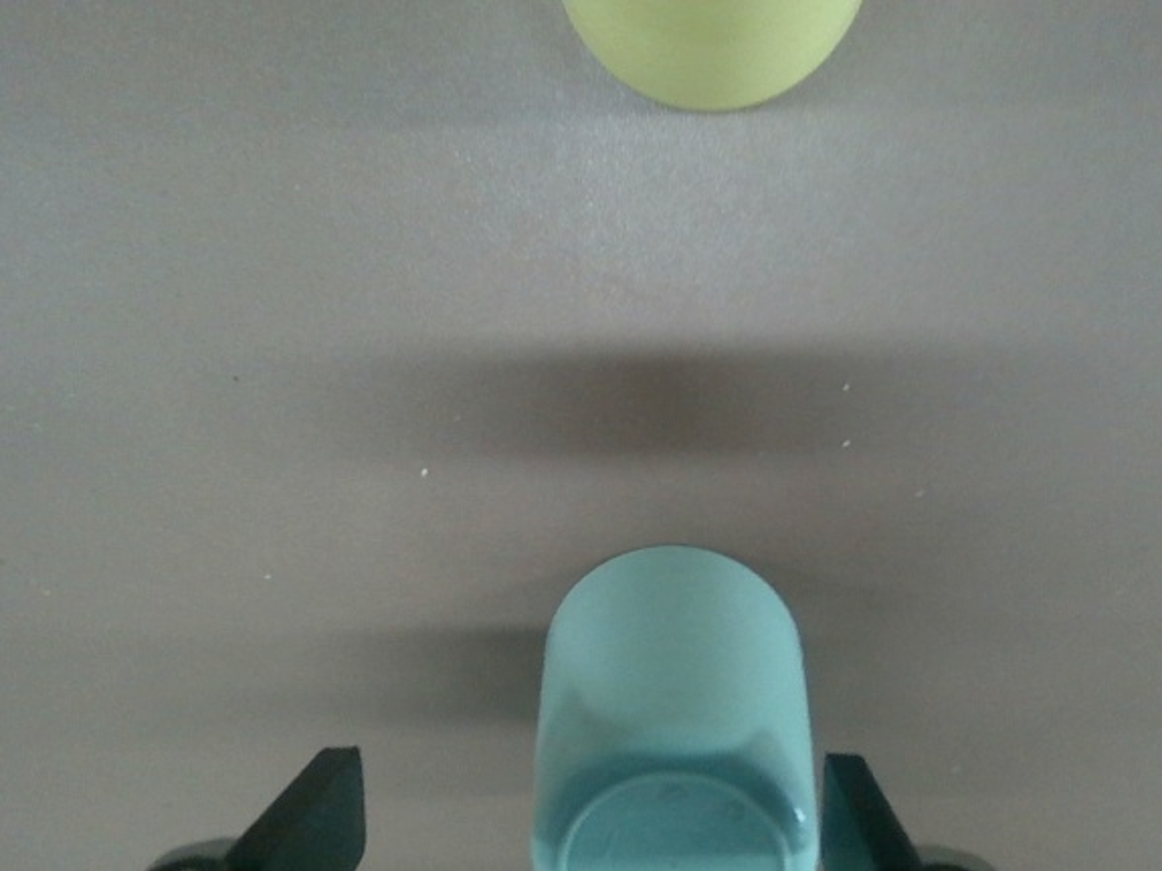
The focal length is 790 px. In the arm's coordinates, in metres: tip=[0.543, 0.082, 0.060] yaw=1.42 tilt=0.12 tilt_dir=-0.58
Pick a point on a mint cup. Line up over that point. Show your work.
Mint cup: pixel (675, 807)
Spot straight below the gripper: (600, 772)
Error right in the image ≈ 0.016 m
Error up in the image ≈ 0.006 m, ignoring height (the point only appears below the landing spot because of the viewpoint)
Image right, in the arm's axes = (cos(yaw), sin(yaw)) = (cos(1.42), sin(1.42)) = (0.150, 0.989)
Image up, in the arm's axes = (-sin(yaw), cos(yaw)) = (-0.989, 0.150)
Move = error right * image right + error up * image up = 0.016 * (0.150, 0.989) + 0.006 * (-0.989, 0.150) = (-0.004, 0.017) m
Goal = tip + move = (0.543, 0.082) + (-0.004, 0.017) = (0.539, 0.099) m
Length of the move = sqrt((-0.004)^2 + 0.017^2) = 0.017 m
Lined up before the move (within 0.02 m)? 0.017 < 0.02, so yes
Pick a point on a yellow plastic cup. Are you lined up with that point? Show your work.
Yellow plastic cup: pixel (702, 55)
Spot straight below the gripper: (600, 772)
Error right in the image ≈ 0.021 m
Error up in the image ≈ 0.146 m
Image right, in the arm's axes = (cos(yaw), sin(yaw)) = (cos(1.42), sin(1.42)) = (0.150, 0.989)
Image up, in the arm's axes = (-sin(yaw), cos(yaw)) = (-0.989, 0.150)
Move = error right * image right + error up * image up = 0.021 * (0.150, 0.989) + 0.146 * (-0.989, 0.150) = (-0.141, 0.043) m
Goal = tip + move = (0.543, 0.082) + (-0.141, 0.043) = (0.402, 0.125) m
Length of the move = sqrt((-0.141)^2 + 0.043^2) = 0.147 m
Lined up (within 0.02 m)? 0.147 >= 0.02, so no
